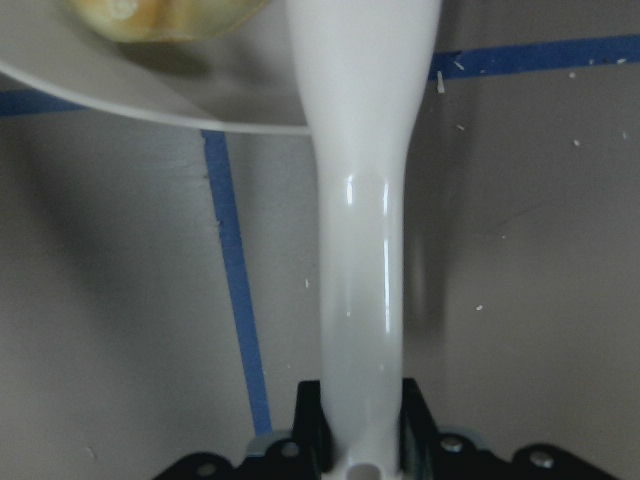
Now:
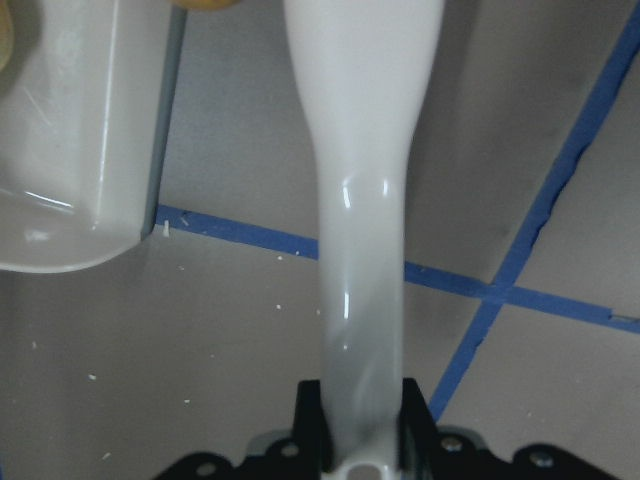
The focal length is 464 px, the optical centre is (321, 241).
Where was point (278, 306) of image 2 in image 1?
[575, 142]
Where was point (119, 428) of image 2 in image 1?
[403, 369]
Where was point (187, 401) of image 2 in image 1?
[480, 308]
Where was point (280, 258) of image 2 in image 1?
[572, 75]
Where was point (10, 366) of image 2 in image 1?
[281, 320]
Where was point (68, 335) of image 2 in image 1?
hidden
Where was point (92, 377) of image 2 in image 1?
hidden
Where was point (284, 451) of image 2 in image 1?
on the gripper
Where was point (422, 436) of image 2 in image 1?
on the gripper
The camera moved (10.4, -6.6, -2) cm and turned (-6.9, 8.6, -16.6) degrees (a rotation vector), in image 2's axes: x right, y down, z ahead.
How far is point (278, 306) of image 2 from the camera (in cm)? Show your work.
Match in image 1: (575, 142)
Lens distortion: small
Without the rotation = (575, 142) rotated by (6.9, -8.6, 16.6) degrees = (520, 156)
Shift in x = 520 - 278 = 242 px
Pixels from centre = 520 - 321 = 199 px
Depth = (focal length * move right - pixels from centre * move ahead) / shift = (464 * 10.4 - 199 * (-2)) / 242 = (4825.6 - (-398)) / 242 = 5223.6 / 242 = 21.6 cm
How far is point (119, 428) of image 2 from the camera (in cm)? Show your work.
Match in image 1: (403, 369)
Lens distortion: small
Without the rotation = (403, 369) rotated by (6.9, -8.6, 16.6) degrees = (302, 318)
Shift in x = 302 - 119 = 183 px
Pixels from centre = 302 - 321 = -19 px
Depth = (focal length * move right - pixels from centre * move ahead) / shift = (464 * 10.4 - (-19) * (-2)) / 183 = (4825.6 - 38) / 183 = 4787.6 / 183 = 26.2 cm
